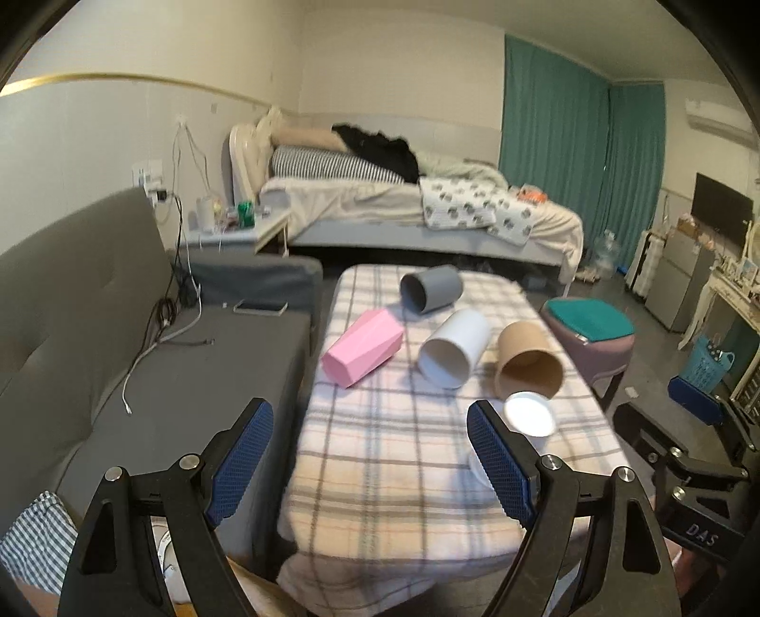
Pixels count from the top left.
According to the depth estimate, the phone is 87.9cm from the camera.
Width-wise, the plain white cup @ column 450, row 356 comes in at 6.4cm.
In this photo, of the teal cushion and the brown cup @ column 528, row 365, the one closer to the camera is the brown cup.
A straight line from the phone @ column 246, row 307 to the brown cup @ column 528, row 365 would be 81.0cm long.
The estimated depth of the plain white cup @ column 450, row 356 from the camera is 36.4cm.
